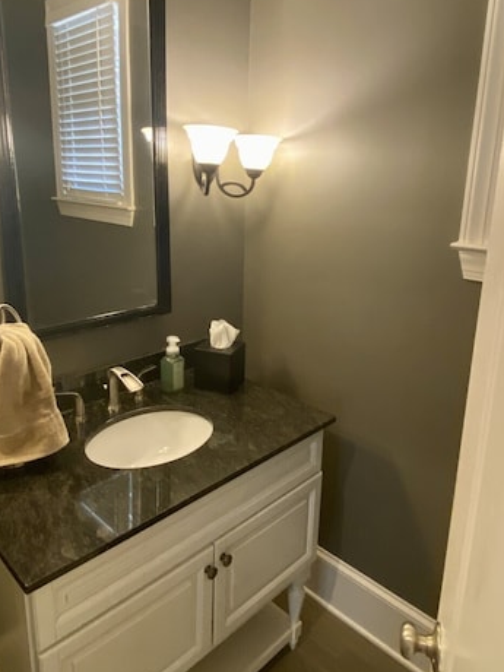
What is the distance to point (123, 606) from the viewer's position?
1172 mm

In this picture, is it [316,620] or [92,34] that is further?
[316,620]

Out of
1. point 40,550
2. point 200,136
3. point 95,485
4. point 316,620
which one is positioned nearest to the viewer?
point 40,550

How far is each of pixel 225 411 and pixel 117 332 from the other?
424mm

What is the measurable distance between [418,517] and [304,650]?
0.62 meters

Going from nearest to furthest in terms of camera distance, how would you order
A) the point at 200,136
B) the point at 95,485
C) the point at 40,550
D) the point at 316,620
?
the point at 40,550 < the point at 95,485 < the point at 200,136 < the point at 316,620

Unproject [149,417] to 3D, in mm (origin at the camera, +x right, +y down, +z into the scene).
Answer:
(-319, 242, 1595)

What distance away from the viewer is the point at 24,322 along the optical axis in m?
1.37

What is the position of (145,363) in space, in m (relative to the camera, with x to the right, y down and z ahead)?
(-0.36, 0.08, 1.71)

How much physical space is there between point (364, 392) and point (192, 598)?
2.63 ft

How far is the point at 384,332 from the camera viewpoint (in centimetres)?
164

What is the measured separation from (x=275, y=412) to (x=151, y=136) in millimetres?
941

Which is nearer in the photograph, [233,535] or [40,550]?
[40,550]

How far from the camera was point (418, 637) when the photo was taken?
77 cm

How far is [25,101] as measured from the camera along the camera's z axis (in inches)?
49.9

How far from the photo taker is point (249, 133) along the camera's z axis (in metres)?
1.81

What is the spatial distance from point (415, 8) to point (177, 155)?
2.63ft

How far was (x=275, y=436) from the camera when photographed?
1.49 metres

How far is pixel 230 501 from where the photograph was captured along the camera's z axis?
1365mm

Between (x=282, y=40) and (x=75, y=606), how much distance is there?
5.58 ft

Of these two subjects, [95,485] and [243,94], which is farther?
[243,94]

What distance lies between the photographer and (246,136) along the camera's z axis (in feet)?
5.14

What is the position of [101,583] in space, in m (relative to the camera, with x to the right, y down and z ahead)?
(-0.32, 0.52, 1.12)
